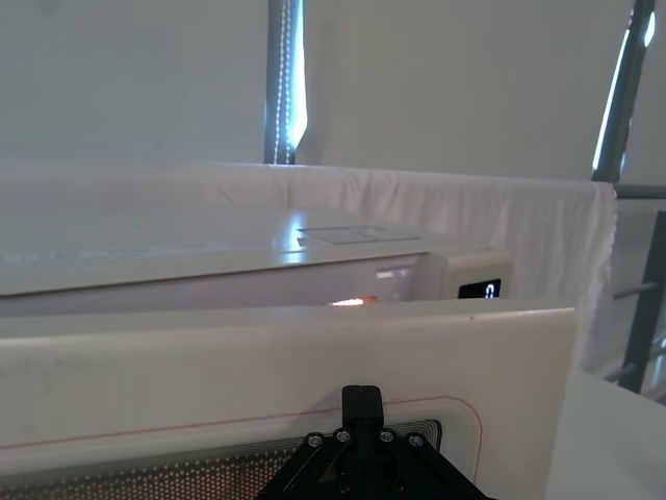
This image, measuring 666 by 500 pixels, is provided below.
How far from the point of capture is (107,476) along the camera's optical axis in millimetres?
159

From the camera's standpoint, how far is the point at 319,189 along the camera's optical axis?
607 millimetres

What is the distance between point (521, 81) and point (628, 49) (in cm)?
58.8

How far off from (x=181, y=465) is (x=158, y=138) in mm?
651

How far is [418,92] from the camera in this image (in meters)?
0.967

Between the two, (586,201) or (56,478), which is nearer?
(56,478)

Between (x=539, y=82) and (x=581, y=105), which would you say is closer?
(x=539, y=82)

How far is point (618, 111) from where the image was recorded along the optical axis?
146.9cm

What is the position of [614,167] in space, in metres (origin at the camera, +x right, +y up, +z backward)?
(1.034, 0.306, -1.520)

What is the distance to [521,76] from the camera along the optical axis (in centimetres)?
115.4

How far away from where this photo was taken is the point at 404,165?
99.1cm

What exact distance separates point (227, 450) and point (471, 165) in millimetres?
1087

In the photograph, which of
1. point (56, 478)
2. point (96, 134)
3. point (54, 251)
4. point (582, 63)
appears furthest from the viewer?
point (582, 63)

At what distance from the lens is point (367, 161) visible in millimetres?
931

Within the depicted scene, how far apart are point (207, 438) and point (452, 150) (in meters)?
1.025

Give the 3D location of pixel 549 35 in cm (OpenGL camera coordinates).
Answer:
(61.9, 61.9, -118.4)

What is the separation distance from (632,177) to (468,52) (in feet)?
3.213

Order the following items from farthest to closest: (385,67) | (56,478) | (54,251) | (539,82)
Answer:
(539,82), (385,67), (54,251), (56,478)

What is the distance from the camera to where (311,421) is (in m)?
0.174

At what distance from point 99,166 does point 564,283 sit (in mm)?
1069

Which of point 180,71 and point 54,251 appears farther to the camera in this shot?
point 180,71

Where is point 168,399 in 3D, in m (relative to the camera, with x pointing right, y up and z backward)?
(-0.066, -0.059, -0.160)

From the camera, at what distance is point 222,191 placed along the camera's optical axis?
20.86 inches
